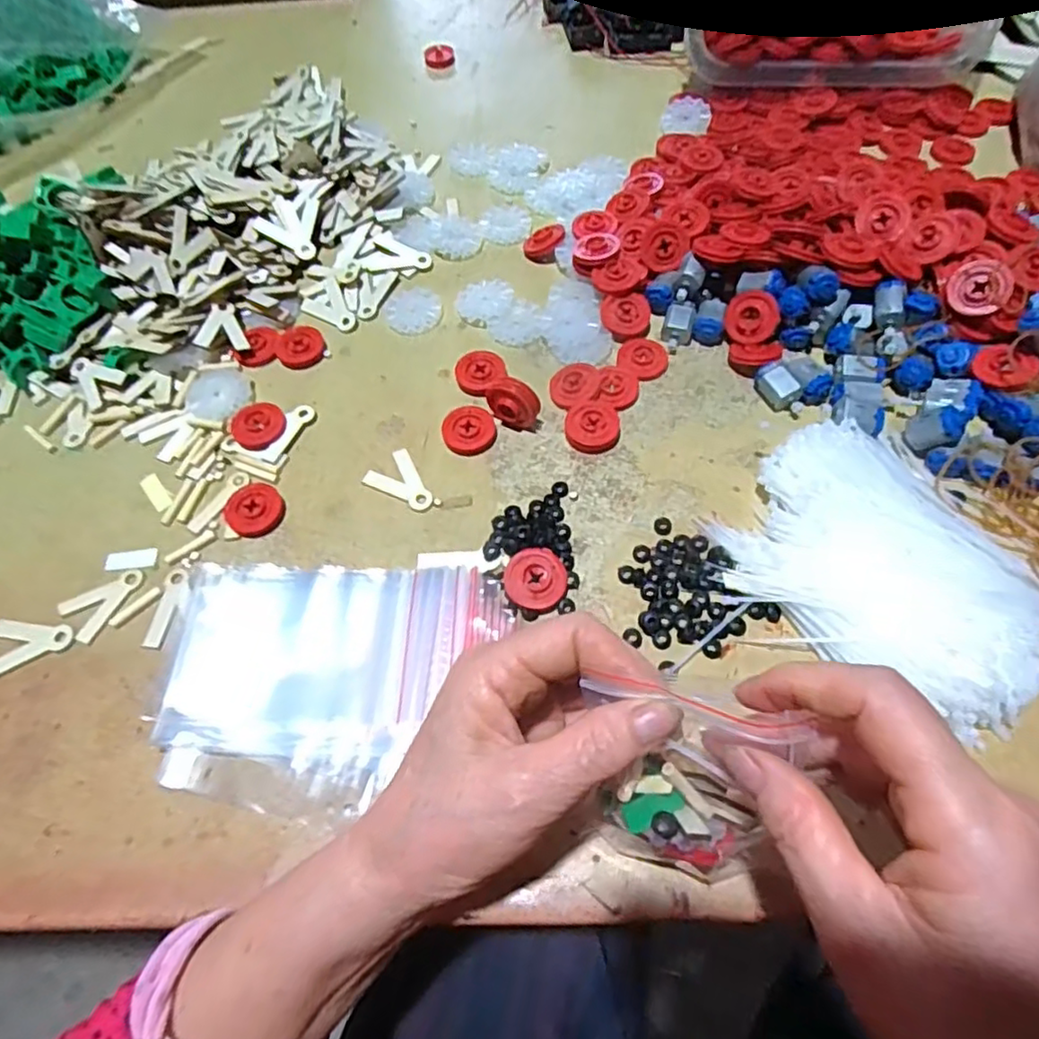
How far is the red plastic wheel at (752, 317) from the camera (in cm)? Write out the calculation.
Edges: (724, 317), (780, 317)
Actual size ≈ 3.6 cm
Size in the image = 780 - 724 = 56 px
Focal length ≈ 640 px
Depth = focal length * actual size / size in the image = 640 * 3.6 / 56 = 41.1 cm
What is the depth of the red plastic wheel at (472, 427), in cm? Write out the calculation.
Edges: (440, 430), (497, 430)
Actual size ≈ 3.5 cm
Size in the image = 497 - 440 = 57 px
Depth = focal length * actual size / size in the image = 640 * 3.5 / 57 = 39.3 cm
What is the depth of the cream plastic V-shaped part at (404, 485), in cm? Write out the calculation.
Edges: (392, 452), (434, 505)
Actual size ≈ 4.0 cm
Size in the image = sqrt((434 - 392)^2 + (505 - 452)^2) = 68 px
Depth = focal length * actual size / size in the image = 640 * 4.0 / 68 = 37.6 cm
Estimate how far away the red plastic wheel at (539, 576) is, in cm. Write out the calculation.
Edges: (537, 547), (537, 614)
Actual size ≈ 3.5 cm
Size in the image = 614 - 547 = 67 px
Depth = focal length * actual size / size in the image = 640 * 3.5 / 67 = 33.4 cm
